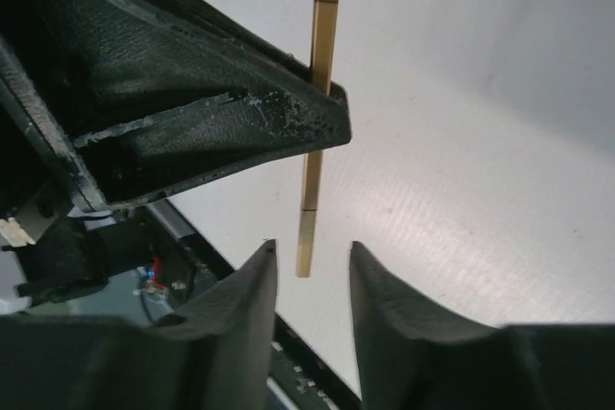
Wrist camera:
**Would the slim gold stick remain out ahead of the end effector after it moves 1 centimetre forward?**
Yes

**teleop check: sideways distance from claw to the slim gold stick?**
Right: 0.3 centimetres

